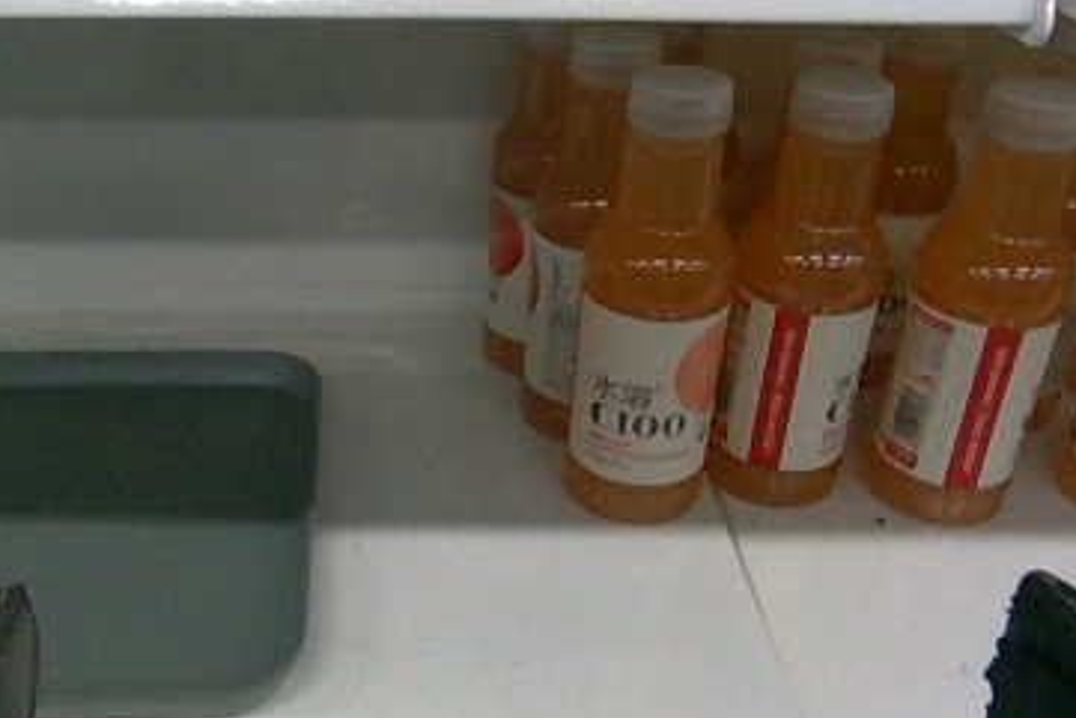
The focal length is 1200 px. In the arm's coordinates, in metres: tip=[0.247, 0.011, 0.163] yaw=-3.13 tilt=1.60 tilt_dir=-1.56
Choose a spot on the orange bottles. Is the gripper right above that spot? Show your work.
Orange bottles: at (818, 299)
Going straight down, the gripper lands: below the image
Gap right in the image ≈ 0.165 m
Gap up in the image ≈ 0.372 m
Image right, in the arm's axes = (cos(yaw), sin(yaw)) = (cos(-3.13), sin(-3.13)) = (-1.000, -0.012)
Image up, in the arm's axes = (-sin(yaw), cos(yaw)) = (0.012, -1.000)
Move = gap right × image right + gap up × image up = 0.165 × (-1.000, -0.012) + 0.372 × (0.012, -1.000) = (-0.161, -0.374) m
New position = tip + move = (0.247, 0.011) + (-0.161, -0.374) = (0.086, -0.363) m
Distance to move = √((-0.161)² + (-0.374)²) = 0.407 m
Lined up (within 0.02 m)? 0.407 ≥ 0.02, so no
